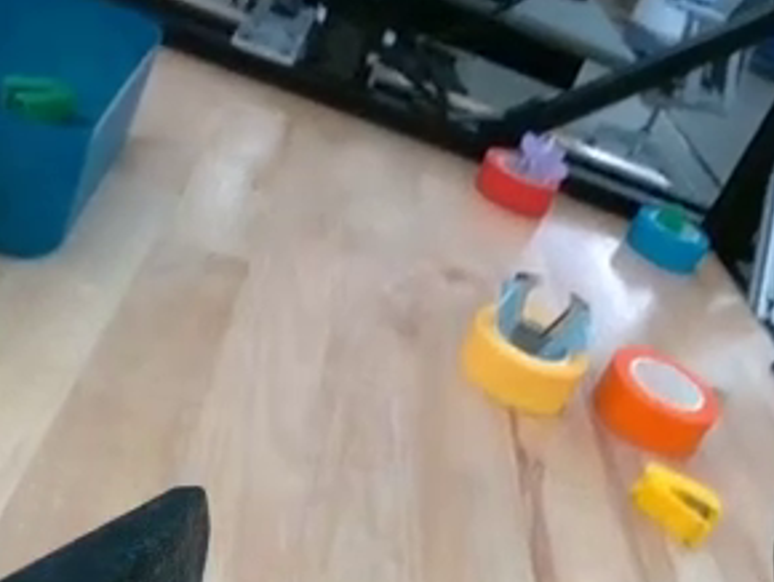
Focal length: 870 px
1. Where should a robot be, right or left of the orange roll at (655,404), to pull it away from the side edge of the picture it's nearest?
left
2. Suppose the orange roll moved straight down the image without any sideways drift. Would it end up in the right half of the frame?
yes
